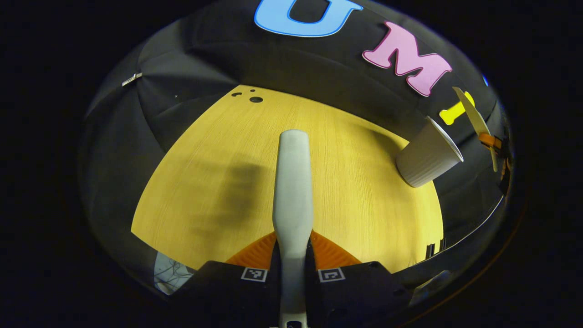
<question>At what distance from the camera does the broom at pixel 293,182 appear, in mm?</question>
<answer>Its depth is about 127 mm.</answer>
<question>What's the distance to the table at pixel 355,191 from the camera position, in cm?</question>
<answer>Roughly 36.2 cm.</answer>
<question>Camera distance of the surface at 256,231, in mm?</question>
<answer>About 255 mm from the camera.</answer>
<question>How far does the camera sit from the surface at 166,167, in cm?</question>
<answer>The surface at 166,167 sits about 28.6 cm away.</answer>
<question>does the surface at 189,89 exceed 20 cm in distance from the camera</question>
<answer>yes</answer>
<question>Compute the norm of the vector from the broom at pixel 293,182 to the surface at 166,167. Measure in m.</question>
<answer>Around 0.371 m.</answer>
